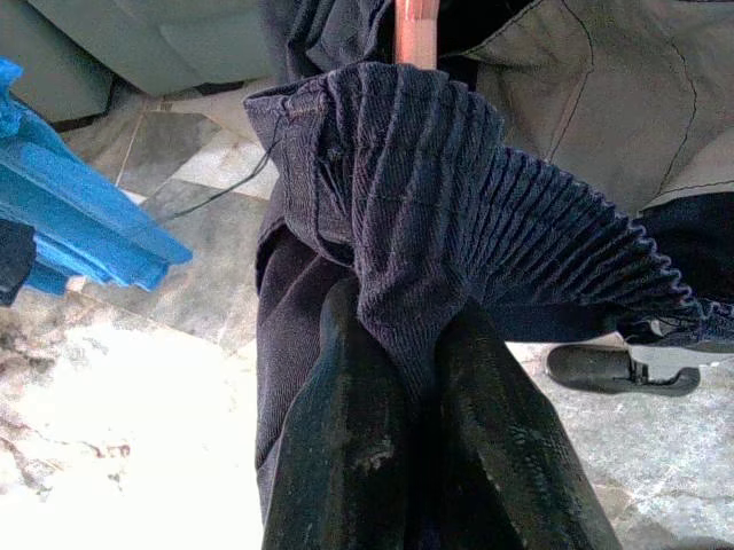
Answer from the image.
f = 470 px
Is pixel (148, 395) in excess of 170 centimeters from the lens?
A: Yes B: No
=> B
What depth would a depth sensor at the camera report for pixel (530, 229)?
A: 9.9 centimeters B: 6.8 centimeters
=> A
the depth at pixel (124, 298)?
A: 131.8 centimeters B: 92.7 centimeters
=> B
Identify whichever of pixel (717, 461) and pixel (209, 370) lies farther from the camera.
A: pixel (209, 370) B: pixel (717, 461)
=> A
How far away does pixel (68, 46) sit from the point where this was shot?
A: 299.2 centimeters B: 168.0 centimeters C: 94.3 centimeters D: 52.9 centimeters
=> C
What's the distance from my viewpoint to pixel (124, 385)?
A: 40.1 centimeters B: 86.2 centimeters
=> B
